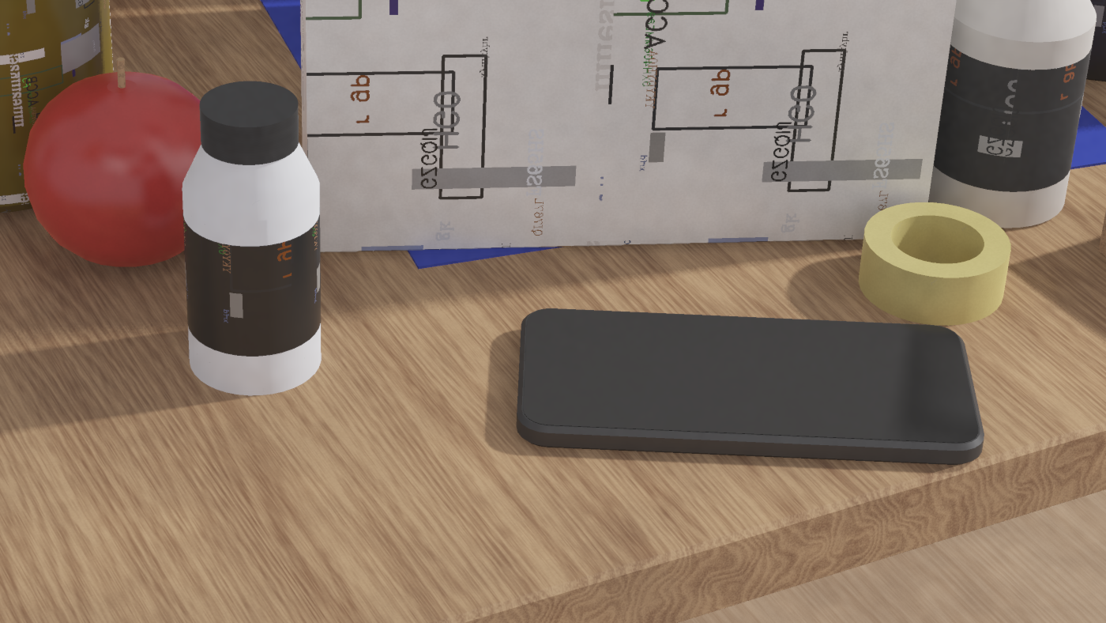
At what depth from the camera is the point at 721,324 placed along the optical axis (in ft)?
2.765

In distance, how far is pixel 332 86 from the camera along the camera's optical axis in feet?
2.784

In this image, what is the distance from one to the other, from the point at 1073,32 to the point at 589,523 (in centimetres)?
26.1

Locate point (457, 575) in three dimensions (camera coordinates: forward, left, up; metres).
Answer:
(0.739, 0.028, -0.076)

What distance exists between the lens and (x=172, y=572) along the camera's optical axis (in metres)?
0.735

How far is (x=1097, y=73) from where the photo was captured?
39.99 inches

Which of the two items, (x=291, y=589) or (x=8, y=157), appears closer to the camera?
(x=291, y=589)

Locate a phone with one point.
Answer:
[746,387]

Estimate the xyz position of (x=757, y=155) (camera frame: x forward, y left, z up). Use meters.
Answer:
(0.882, -0.071, 0.054)

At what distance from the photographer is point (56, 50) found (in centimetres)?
87.1

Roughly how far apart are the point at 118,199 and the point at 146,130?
0.081 feet

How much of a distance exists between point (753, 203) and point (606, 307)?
6.9 centimetres

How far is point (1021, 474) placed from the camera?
2.656 ft

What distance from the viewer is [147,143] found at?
2.740ft

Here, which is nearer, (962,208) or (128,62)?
(962,208)

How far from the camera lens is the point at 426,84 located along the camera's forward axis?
2.796 ft

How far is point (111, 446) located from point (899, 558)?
1.273m

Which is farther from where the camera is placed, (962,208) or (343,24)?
(962,208)
